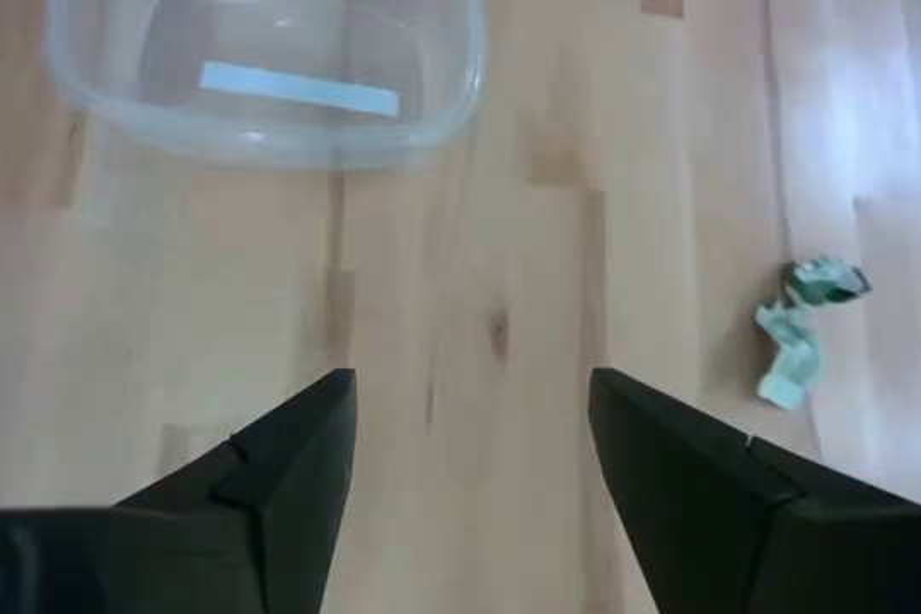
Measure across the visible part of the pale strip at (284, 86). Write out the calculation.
Actual size ~ 8.3 cm
Edges: (201, 73), (399, 104)
Apparent size = sqrt((399 - 201)**2 + (104 - 73)**2) = 200 px
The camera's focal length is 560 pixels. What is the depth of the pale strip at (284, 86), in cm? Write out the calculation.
Depth = focal length * actual size / apparent size = 560 * 8.3 / 200 = 23.2 cm
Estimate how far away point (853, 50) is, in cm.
29.0
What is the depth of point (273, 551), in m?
0.064
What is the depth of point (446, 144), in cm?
24.3
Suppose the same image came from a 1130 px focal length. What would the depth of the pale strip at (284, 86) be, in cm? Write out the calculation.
Depth = focal length * actual size / apparent size = 1130 * 8.3 / 200 = 46.9 cm
